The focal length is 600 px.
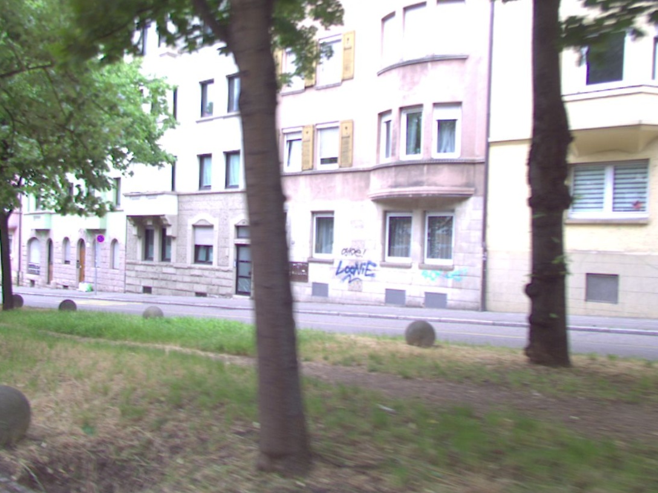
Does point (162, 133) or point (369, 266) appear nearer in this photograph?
point (162, 133)

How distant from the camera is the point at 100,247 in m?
31.9

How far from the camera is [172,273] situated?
2769 cm

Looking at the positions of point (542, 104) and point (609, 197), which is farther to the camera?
point (609, 197)

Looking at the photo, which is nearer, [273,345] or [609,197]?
[273,345]

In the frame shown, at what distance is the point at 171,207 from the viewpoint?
27.3 m

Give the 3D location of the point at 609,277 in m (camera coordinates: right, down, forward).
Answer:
(7.39, 0.81, 16.84)

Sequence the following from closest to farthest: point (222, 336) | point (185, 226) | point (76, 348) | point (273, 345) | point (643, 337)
point (273, 345) → point (76, 348) → point (222, 336) → point (643, 337) → point (185, 226)

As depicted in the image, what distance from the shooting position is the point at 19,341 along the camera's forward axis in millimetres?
9770

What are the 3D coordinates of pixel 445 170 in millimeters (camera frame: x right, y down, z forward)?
(3553, -2297, 19080)

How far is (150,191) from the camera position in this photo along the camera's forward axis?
27690 millimetres

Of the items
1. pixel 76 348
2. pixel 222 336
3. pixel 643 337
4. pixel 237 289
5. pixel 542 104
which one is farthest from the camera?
pixel 237 289

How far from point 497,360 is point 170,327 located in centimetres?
663

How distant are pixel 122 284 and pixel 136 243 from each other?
2.43m

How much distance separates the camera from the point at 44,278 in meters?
36.8

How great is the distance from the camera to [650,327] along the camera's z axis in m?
14.4

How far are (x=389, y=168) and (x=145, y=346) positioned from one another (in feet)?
40.2

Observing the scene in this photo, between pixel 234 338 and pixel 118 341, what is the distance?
7.62 ft

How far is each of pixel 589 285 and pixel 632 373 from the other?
412 inches

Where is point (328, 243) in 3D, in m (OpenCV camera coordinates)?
(-0.07, -0.12, 23.23)

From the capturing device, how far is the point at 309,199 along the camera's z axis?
22890 millimetres

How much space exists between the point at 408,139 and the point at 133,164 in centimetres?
917

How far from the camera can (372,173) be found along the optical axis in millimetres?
21097
